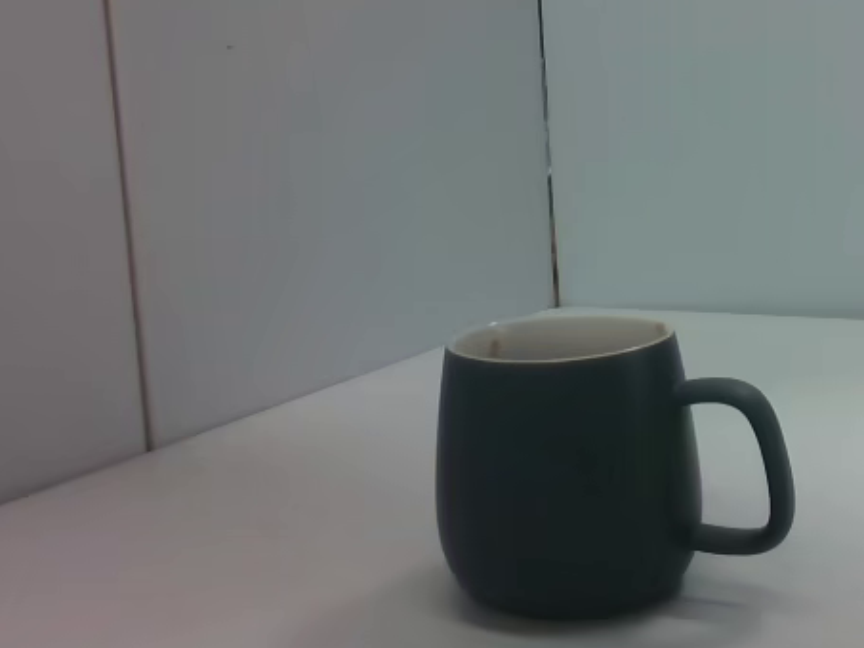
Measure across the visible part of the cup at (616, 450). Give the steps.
Real span ~ 10.1 cm
Edge pixels: (616, 317), (616, 612)
Apparent span = 612 - 317 = 295 px
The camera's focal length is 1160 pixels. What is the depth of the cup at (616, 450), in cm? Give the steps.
Depth = focal length * real span / apparent span = 1160 * 10.1 / 295 = 39.7 cm
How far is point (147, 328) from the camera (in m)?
0.593
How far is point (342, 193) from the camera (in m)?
0.712
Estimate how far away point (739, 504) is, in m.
0.478
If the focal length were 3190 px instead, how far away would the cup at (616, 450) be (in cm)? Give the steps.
Depth = focal length * real span / apparent span = 3190 * 10.1 / 295 = 109.2 cm
